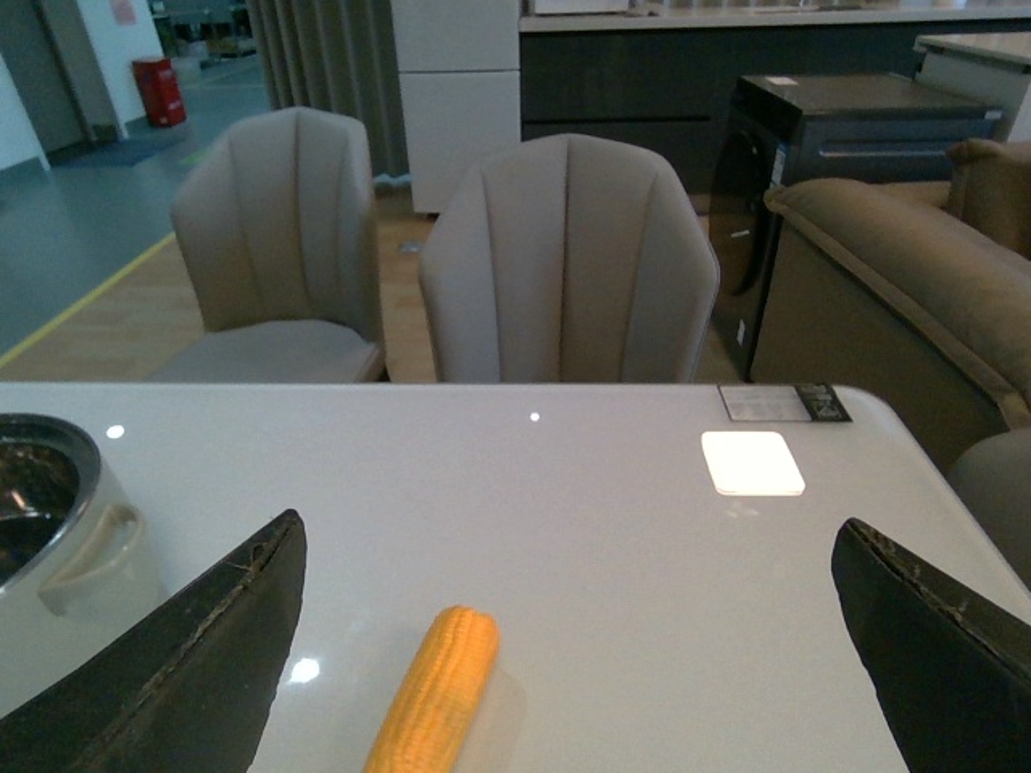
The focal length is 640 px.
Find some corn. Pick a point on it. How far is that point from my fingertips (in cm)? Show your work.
Where the fingertips would meet: pixel (566, 538), depth ≈ 10.0 cm
Corn: pixel (432, 691), depth ≈ 38.5 cm
Forward = object depth − fingertip depth = 38.5 − 10.0 = 28.5 cm
Right of the fingertips ≈ -5.8 cm
Down from the fingertips ≈ 15.7 cm
Straight-line distance = √(forward² + right² + down²) = √(28.5² + (-5.8)² + 15.7²) = 33.1 cm
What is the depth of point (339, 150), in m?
1.208
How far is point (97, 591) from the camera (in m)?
0.379
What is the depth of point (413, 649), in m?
0.461
